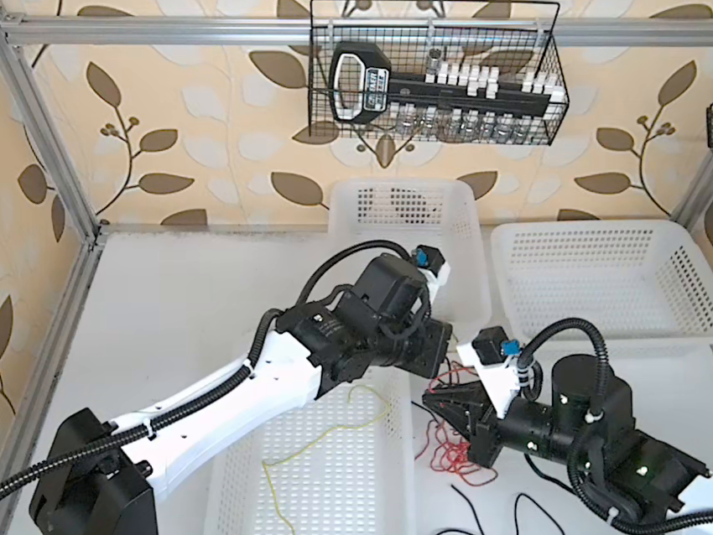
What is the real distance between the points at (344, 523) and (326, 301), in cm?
39.0
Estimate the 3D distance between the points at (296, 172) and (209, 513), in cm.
63.2
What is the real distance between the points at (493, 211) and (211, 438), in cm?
89.2
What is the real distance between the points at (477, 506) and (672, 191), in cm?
73.0
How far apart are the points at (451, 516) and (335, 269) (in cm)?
39.9
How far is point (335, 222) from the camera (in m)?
1.10
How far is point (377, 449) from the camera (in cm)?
93.0
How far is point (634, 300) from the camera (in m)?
1.11
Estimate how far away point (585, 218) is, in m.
1.23
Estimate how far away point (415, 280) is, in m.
0.61
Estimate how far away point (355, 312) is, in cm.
61.9
